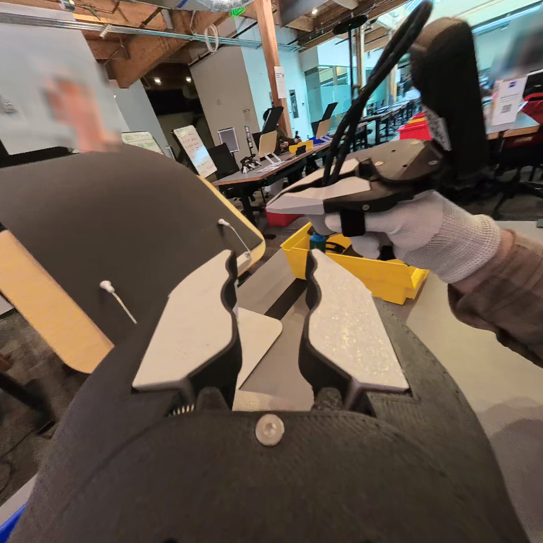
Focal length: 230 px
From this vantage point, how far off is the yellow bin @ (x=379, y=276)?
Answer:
43.1 cm
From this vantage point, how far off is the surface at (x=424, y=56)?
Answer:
14.1 cm
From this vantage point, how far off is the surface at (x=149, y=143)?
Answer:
131.1 cm
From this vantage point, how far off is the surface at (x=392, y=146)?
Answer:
22.0 cm
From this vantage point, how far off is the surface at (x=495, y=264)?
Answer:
20.7 cm
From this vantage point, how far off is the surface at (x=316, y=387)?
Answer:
7.5 cm
